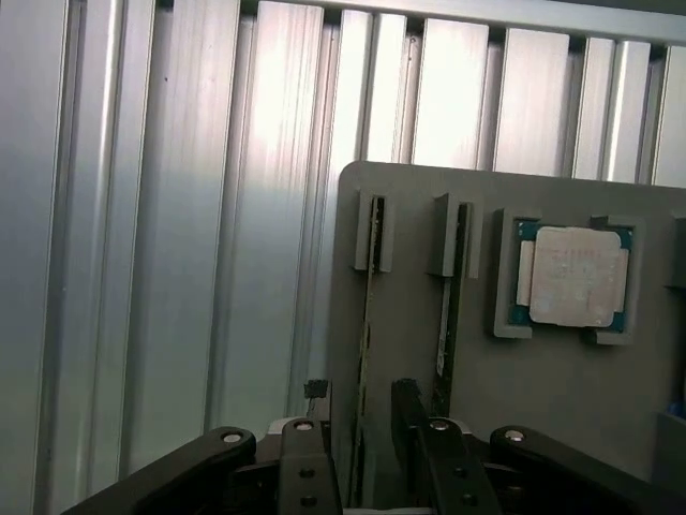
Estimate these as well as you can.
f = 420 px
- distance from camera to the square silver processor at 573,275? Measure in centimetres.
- 18.4 centimetres.
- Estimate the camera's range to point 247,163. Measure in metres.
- 0.200 metres.
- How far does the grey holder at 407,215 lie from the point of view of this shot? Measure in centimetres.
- 19.5 centimetres.
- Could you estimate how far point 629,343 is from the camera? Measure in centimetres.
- 18.8 centimetres.
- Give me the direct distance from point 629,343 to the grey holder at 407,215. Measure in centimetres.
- 11.5 centimetres.
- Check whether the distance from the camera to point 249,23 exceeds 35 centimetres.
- No.
